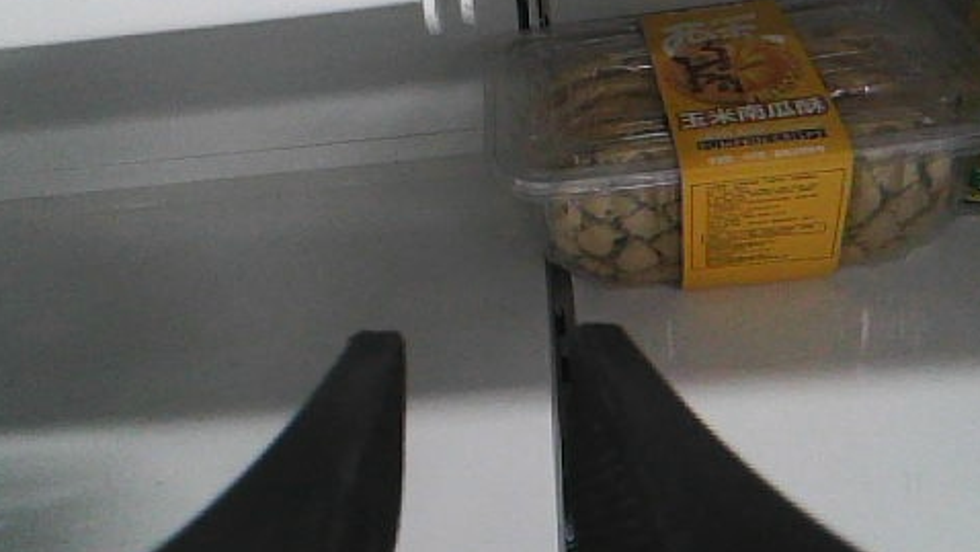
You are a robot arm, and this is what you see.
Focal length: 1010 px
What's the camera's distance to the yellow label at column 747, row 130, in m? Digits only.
0.455
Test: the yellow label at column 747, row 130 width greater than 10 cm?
no
